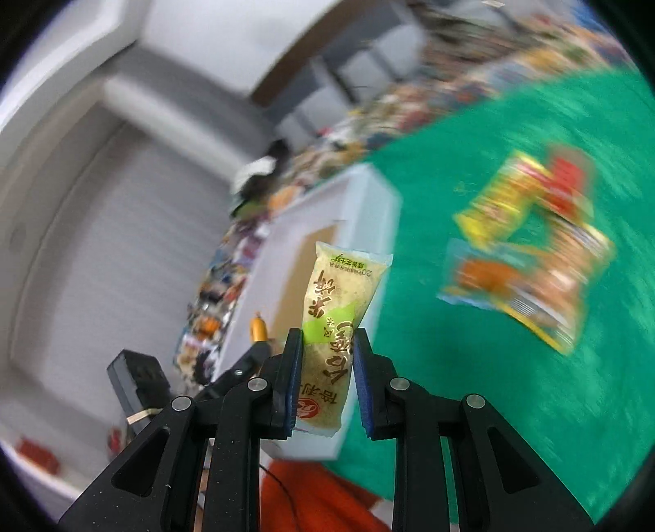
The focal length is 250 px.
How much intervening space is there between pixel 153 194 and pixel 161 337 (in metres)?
1.665

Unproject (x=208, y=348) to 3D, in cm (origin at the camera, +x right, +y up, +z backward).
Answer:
(-51.9, -34.7, -101.2)

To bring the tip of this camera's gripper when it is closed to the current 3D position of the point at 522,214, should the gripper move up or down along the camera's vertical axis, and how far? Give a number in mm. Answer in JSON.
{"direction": "up", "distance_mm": 111}

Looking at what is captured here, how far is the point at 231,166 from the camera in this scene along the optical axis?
5.670 feet

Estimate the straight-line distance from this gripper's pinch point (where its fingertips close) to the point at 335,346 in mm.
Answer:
17

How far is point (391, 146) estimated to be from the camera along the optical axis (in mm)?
580

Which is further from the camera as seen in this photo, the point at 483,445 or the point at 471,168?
the point at 471,168

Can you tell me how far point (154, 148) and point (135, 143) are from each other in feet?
0.944

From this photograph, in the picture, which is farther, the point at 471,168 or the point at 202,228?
the point at 202,228

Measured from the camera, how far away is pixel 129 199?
7.217 feet

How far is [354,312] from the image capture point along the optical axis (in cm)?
11.5

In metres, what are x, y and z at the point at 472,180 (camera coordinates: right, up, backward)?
(0.241, 0.147, -0.340)

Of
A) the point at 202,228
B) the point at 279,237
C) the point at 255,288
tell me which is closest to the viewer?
the point at 255,288

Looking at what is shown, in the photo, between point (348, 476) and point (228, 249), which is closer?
point (348, 476)

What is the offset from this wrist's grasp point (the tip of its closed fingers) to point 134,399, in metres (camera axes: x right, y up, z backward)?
(-0.173, -0.080, -0.030)

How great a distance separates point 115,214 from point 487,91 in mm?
3266

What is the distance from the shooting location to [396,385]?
0.250 feet

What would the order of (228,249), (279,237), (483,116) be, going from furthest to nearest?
(228,249) → (279,237) → (483,116)

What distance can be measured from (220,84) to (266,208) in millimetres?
1246

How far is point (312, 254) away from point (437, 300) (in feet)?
1.191

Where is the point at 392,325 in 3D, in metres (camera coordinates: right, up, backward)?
(0.097, -0.077, -0.344)

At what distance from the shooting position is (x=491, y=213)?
27.6 centimetres

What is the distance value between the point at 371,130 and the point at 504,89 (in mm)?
568

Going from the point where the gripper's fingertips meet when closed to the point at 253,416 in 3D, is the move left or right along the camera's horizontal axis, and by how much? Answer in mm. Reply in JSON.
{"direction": "left", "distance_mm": 23}

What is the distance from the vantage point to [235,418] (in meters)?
0.062

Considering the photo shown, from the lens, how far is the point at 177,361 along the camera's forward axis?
1278 millimetres

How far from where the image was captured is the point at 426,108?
68.3cm
